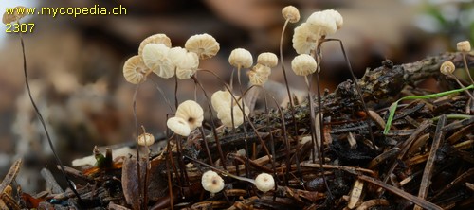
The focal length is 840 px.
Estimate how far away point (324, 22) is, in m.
0.156
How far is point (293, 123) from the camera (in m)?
0.180
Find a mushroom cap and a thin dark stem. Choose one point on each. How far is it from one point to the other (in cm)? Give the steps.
Mushroom cap: pixel (202, 45), depth ≈ 16.0 cm
Thin dark stem: pixel (44, 124), depth ≈ 16.9 cm
Difference across the image ≈ 3.6 cm
Depth difference = 16.9 − 16.0 = 0.9 cm
Distance = √(difference across the image² + depth difference²) = √(3.6² + 0.9²) = 3.7 cm
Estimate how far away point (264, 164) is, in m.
0.175
